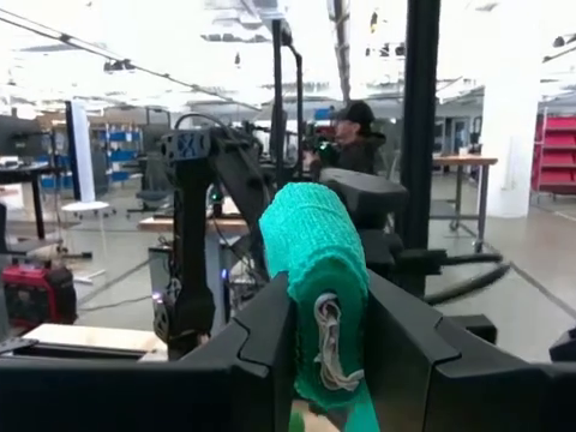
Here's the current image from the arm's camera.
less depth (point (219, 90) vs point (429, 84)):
Point (429, 84)
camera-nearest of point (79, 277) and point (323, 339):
Point (323, 339)
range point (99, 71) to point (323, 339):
18.5 ft
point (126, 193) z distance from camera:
18.1 ft
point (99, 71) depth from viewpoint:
16.0 ft
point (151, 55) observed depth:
16.7 ft
